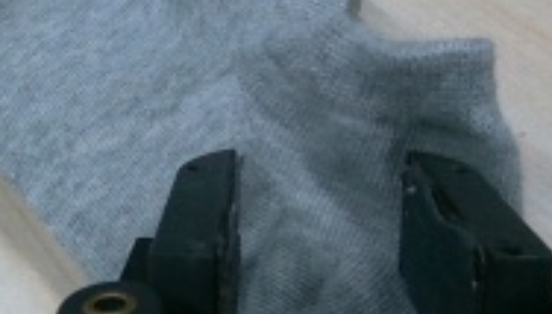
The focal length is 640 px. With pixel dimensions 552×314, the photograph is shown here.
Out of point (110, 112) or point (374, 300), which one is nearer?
point (374, 300)

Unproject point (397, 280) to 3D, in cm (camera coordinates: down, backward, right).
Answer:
(1.9, -9.6, 1.8)

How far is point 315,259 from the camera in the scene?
9.7 cm

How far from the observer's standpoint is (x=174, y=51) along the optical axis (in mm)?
132

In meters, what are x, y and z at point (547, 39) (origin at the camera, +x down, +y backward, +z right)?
(-0.025, -0.137, 0.058)

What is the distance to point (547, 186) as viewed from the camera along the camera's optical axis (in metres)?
0.12

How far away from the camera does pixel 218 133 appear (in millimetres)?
114

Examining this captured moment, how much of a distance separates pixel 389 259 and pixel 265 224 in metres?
0.02

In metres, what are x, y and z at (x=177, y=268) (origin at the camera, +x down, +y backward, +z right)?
(0.012, -0.069, -0.011)

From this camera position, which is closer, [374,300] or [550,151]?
[374,300]

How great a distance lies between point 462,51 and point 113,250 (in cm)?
6.2

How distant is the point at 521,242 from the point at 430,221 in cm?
1.2

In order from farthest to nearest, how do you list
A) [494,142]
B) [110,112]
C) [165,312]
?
1. [110,112]
2. [494,142]
3. [165,312]

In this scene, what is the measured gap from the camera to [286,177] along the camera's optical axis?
4.10 inches

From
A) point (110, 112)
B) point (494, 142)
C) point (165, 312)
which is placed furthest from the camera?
point (110, 112)

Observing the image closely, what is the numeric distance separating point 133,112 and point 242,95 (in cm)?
2.2

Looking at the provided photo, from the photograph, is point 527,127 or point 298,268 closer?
point 298,268

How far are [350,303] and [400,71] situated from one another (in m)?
0.04

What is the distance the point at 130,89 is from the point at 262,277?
5.1 centimetres

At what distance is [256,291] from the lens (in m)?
0.10

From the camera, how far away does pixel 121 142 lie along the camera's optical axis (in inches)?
4.66

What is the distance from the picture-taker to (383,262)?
0.10 m

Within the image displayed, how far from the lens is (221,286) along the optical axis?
7.3 centimetres
